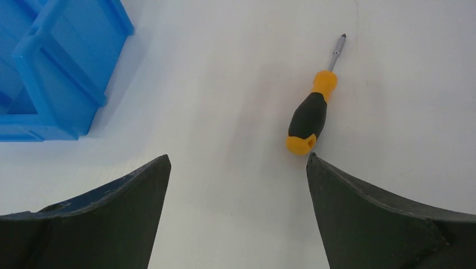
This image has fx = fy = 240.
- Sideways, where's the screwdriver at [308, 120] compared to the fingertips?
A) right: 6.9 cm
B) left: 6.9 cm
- A
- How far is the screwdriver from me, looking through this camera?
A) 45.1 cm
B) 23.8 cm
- B
